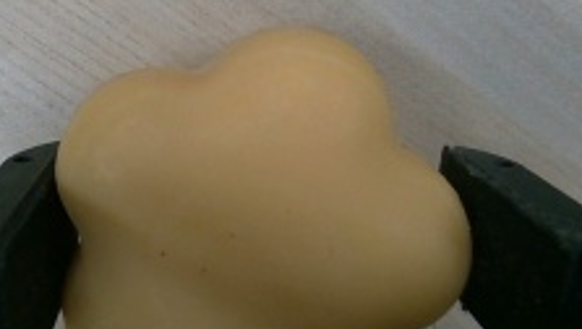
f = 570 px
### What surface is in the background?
It is a pale, wood-grained surface.

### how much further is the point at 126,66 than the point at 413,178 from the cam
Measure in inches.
1.0 inches

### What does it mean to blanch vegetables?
Boil briefly, then cool in ice water

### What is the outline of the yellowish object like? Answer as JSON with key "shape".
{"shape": "rounded lobes, like a flower or cloud"}

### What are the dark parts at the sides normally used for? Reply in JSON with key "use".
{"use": "gripping objects"}

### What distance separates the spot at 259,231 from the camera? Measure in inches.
2.9 inches

